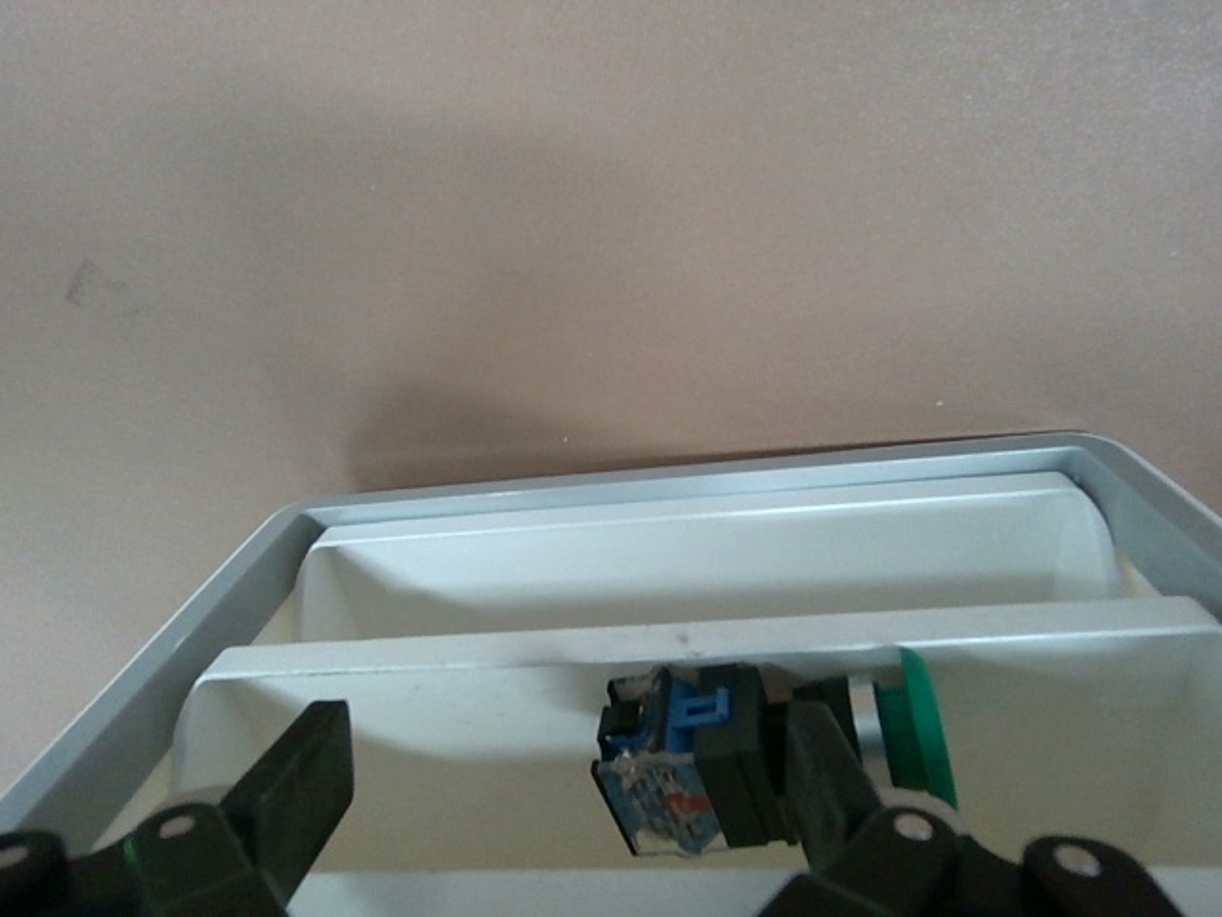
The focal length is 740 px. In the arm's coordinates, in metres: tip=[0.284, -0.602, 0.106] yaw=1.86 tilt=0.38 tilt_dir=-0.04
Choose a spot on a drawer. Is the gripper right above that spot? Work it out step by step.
Drawer: pixel (688, 640)
Where the gripper would land: (586, 677)
Offset right in the picture ≈ 0.024 m
Offset up in the picture ≈ 0.012 m
Picture right, in the arm's axes = (cos(yaw), sin(yaw)) = (cos(1.86), sin(1.86)) = (-0.285, 0.958)
Picture up, in the arm's axes = (-sin(yaw), cos(yaw)) = (-0.958, -0.285)
Move = offset right × picture right + offset up × picture up = 0.024 × (-0.285, 0.958) + 0.012 × (-0.958, -0.285) = (-0.018, 0.020) m
New position = tip + move = (0.284, -0.602) + (-0.018, 0.020) = (0.266, -0.582) m
Distance to move = √((-0.018)² + 0.020²) = 0.027 m
Lined up (within 0.02 m)? 0.027 ≥ 0.02, so no
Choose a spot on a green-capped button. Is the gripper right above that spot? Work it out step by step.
Green-capped button: pixel (917, 725)
Where the gripper would land: (586, 677)
Offset right in the picture ≈ 0.073 m
Offset up in the picture ≈ 0.010 m (measured parallel to the ground, though from here the point appears below the landing spot)
Picture right, in the arm's axes = (cos(yaw), sin(yaw)) = (cos(1.86), sin(1.86)) = (-0.285, 0.958)
Picture up, in the arm's axes = (-sin(yaw), cos(yaw)) = (-0.958, -0.285)
Move = offset right × picture right + offset up × picture up = 0.073 × (-0.285, 0.958) + 0.010 × (-0.958, -0.285) = (-0.030, 0.067) m
New position = tip + move = (0.284, -0.602) + (-0.030, 0.067) = (0.254, -0.535) m
Distance to move = √((-0.030)² + 0.067²) = 0.073 m
Lined up (within 0.02 m)? 0.073 ≥ 0.02, so no
